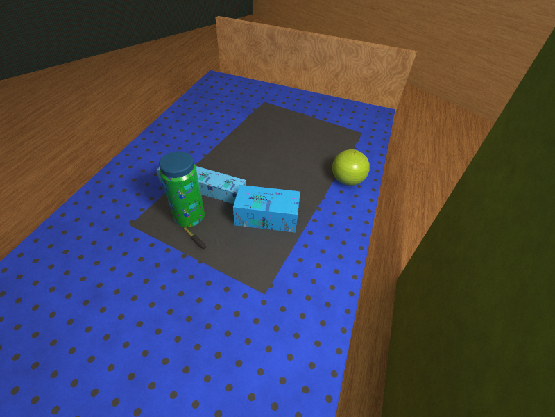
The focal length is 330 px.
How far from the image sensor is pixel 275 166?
0.803 metres

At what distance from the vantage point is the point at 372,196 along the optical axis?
74.8 centimetres

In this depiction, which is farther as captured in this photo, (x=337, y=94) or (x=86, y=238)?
(x=337, y=94)

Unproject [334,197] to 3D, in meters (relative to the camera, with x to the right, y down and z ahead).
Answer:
(0.131, -0.026, 0.742)

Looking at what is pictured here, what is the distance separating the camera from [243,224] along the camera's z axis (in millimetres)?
667

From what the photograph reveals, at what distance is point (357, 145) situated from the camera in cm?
87.4

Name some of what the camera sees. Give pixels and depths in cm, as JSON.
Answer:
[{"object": "box", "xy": [266, 208], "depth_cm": 63.3}, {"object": "jar", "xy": [182, 187], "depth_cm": 57.9}, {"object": "plug", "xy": [195, 238], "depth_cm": 63.4}]

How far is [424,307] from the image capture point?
1098 mm

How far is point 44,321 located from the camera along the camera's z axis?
526 mm

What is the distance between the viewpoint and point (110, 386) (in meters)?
0.468

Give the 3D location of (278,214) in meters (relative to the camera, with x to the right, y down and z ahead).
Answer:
(0.002, 0.011, 0.631)

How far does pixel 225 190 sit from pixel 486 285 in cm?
61.6

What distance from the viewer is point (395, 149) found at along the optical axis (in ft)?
7.647

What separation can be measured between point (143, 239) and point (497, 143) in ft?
3.046

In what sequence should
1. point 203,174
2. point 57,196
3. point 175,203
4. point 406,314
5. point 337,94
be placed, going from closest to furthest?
point 175,203 < point 203,174 < point 337,94 < point 406,314 < point 57,196

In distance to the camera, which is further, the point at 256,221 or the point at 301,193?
the point at 301,193

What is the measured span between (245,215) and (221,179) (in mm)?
114

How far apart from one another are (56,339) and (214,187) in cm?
37.6
